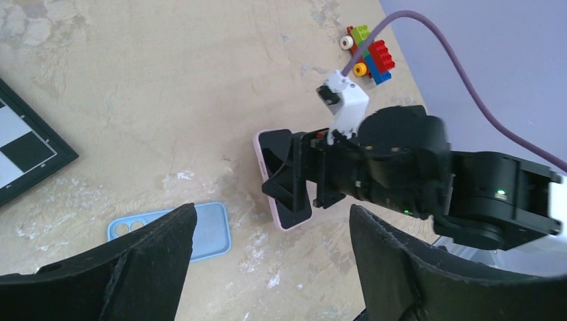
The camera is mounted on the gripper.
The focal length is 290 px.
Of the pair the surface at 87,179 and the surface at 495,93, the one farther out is the surface at 495,93.
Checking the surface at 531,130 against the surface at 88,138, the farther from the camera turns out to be the surface at 531,130.
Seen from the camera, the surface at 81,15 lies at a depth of 0.392 m.
